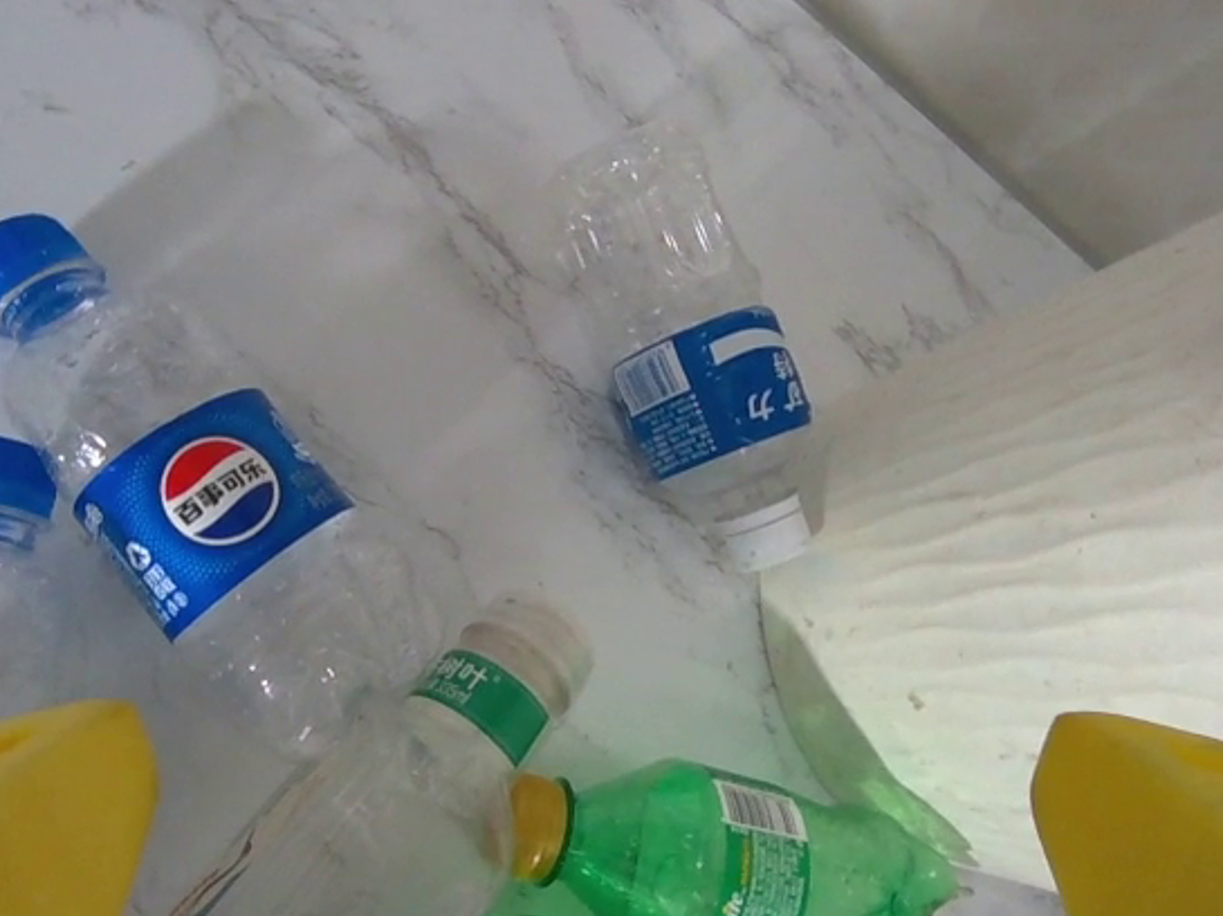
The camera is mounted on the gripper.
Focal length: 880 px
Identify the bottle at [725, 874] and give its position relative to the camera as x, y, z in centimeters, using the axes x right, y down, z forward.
(4.2, 11.7, 25.9)
